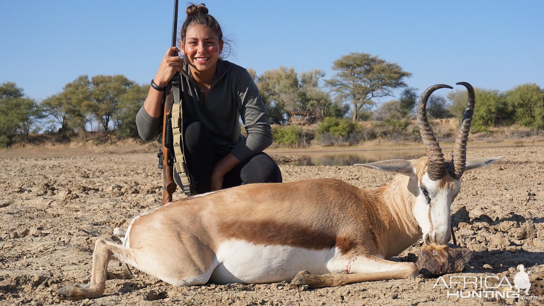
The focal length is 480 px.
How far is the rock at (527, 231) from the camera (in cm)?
543.0
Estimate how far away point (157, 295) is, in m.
3.697
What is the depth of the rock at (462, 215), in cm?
633.2
